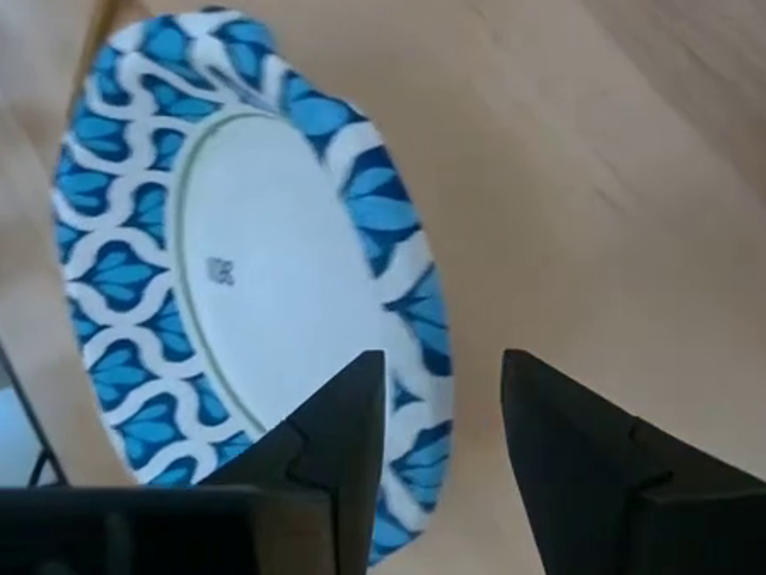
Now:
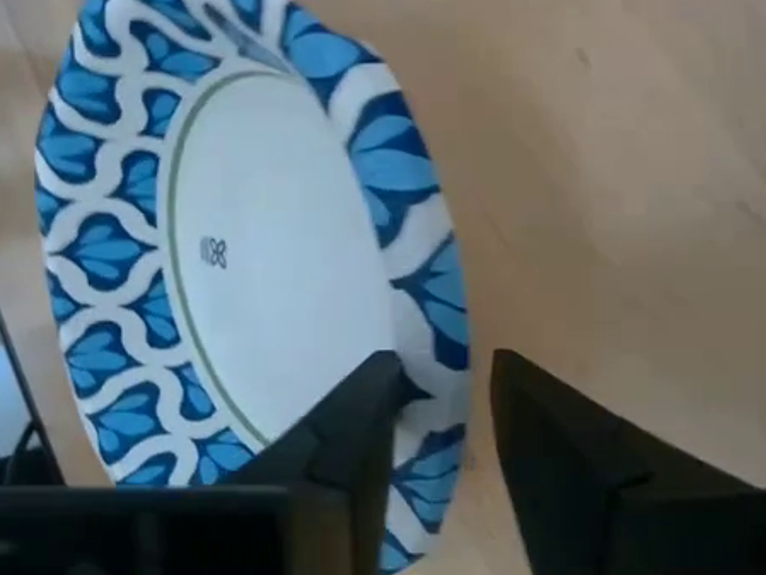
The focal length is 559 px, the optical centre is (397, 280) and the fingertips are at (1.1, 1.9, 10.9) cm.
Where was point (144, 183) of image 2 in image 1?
[153, 212]
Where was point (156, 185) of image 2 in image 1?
[164, 213]
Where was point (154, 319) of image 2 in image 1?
[168, 335]
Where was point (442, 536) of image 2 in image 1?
[437, 515]
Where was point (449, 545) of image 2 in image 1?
[443, 522]
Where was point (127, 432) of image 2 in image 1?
[150, 439]
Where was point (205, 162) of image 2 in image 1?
[209, 193]
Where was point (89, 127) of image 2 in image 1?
[102, 164]
